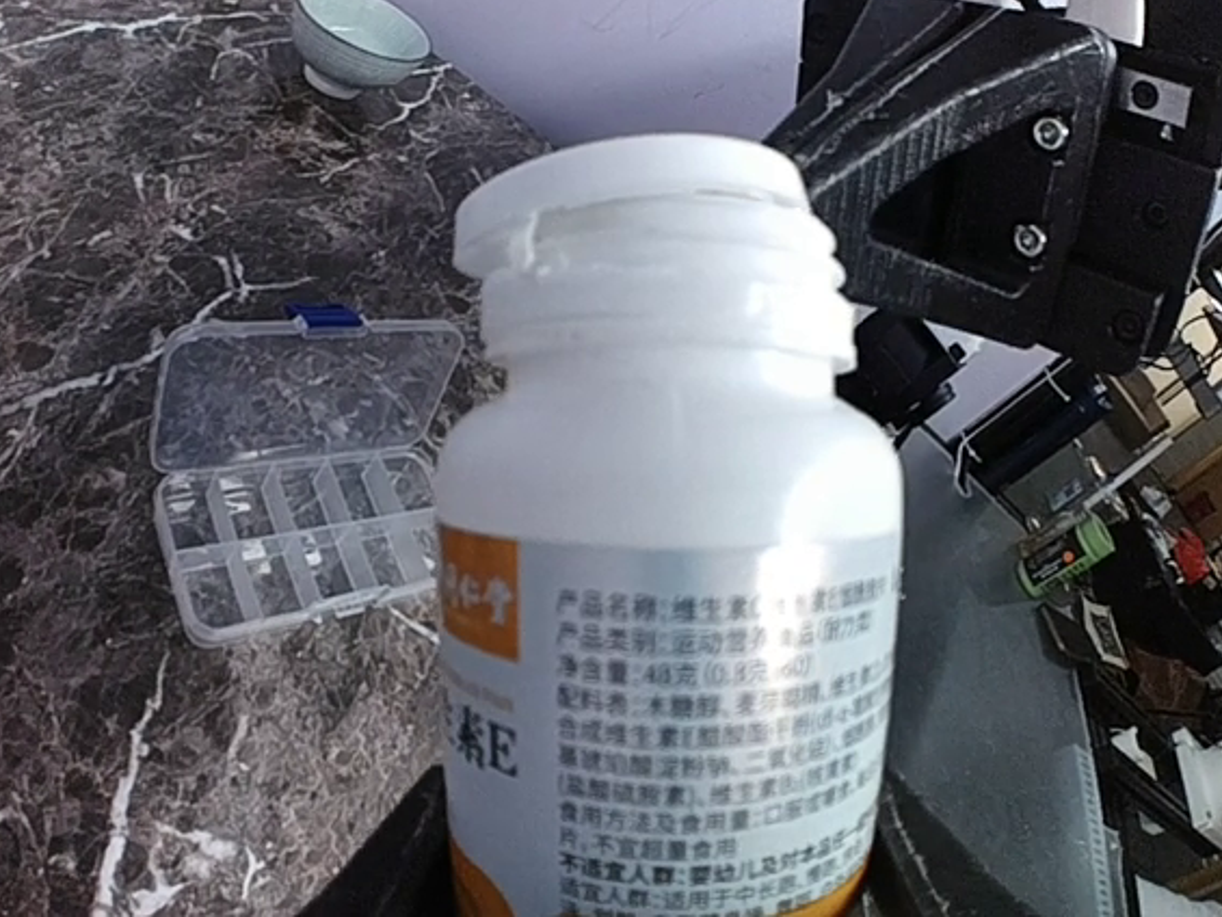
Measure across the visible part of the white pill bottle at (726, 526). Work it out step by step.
Real size ≈ 4.3 cm
Edge pixels: (442, 526), (900, 526)
Size in the image = 900 − 442 = 458 px
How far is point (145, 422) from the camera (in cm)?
26.0
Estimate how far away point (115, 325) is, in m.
0.272
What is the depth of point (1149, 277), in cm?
12.6
